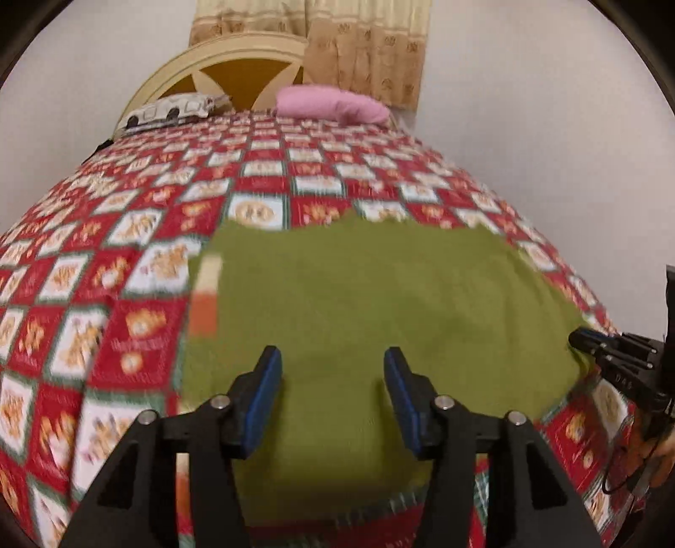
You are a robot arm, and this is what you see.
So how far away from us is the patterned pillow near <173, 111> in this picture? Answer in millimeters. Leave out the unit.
859
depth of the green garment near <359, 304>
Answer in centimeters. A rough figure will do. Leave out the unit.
20
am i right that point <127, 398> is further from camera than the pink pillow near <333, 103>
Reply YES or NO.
NO
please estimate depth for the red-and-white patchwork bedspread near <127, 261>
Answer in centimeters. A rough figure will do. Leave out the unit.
23
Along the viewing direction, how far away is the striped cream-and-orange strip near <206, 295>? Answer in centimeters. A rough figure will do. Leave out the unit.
18
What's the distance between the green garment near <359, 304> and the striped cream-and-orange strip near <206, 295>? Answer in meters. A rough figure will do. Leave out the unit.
0.12
